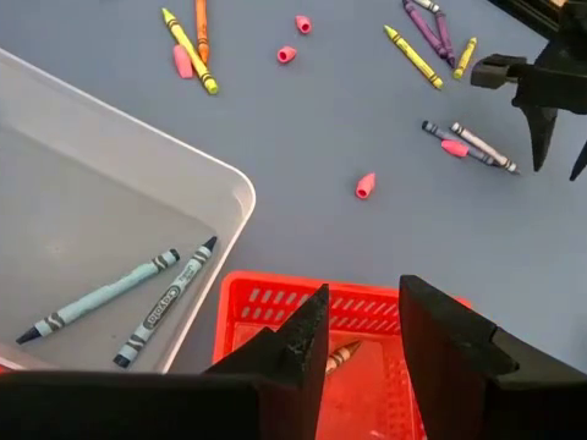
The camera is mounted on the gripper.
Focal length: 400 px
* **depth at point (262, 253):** 274 mm.
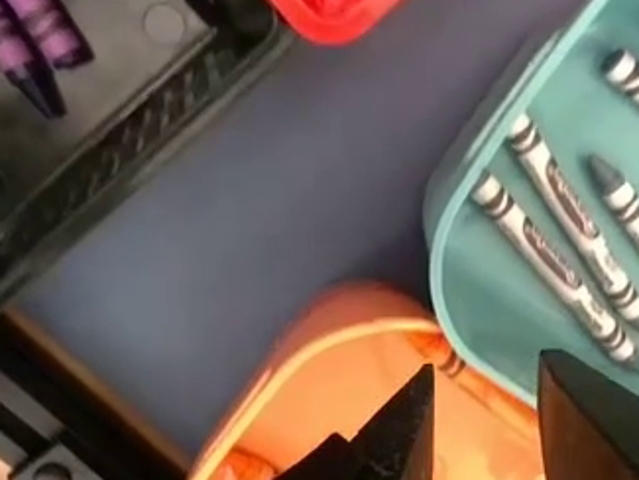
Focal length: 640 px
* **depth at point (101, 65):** 172 mm.
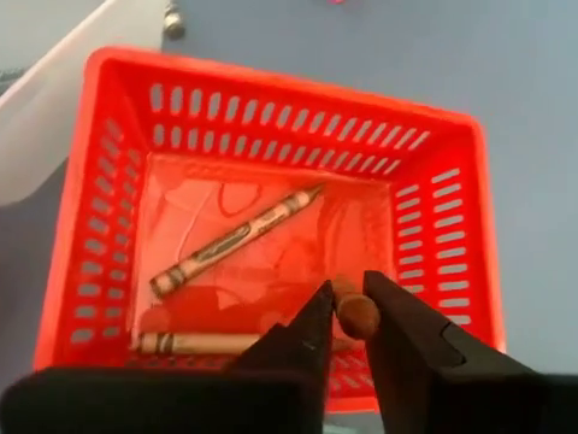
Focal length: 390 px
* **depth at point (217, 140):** 172 mm.
